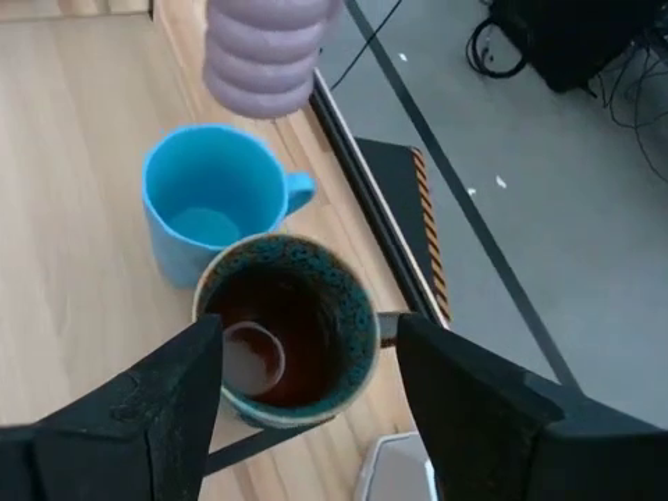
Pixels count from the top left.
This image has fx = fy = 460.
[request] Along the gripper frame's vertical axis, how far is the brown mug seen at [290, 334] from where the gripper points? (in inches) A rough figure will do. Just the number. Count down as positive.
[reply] 4
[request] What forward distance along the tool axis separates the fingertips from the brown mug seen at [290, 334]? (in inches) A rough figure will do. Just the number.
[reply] 7
